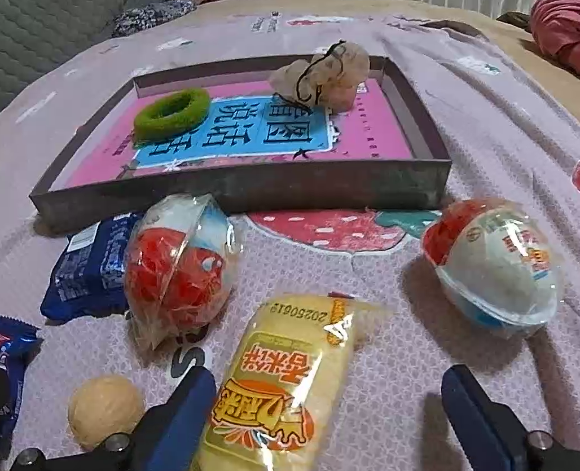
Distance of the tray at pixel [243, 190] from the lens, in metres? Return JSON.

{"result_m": 0.209}

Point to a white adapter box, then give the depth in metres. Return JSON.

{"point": null, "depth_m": null}

